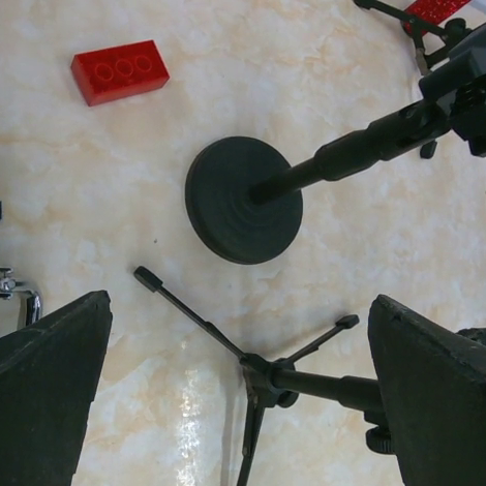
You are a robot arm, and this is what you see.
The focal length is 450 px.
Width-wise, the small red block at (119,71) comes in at 35 millimetres.
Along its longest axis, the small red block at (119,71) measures 66 millimetres.
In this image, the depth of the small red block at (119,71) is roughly 326 millimetres.
